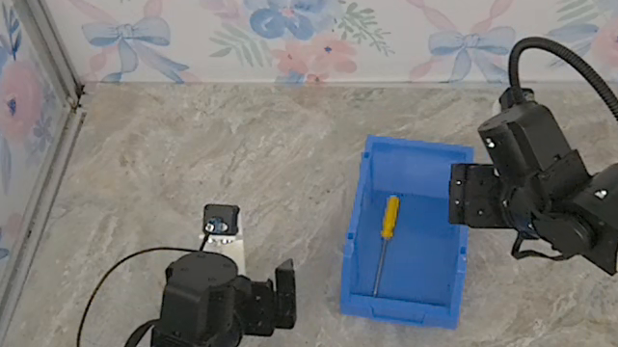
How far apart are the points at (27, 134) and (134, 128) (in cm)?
16.4
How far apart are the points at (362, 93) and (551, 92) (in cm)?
32.2
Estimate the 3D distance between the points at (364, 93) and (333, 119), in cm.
7.5
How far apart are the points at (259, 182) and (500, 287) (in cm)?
39.3
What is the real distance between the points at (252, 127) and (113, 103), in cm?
24.8
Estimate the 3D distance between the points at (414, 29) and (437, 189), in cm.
27.2
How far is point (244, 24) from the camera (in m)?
1.163
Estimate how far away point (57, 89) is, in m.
1.224
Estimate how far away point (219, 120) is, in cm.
118.5
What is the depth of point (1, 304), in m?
1.026
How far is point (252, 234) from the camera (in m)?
1.048
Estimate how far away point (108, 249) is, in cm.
103.0
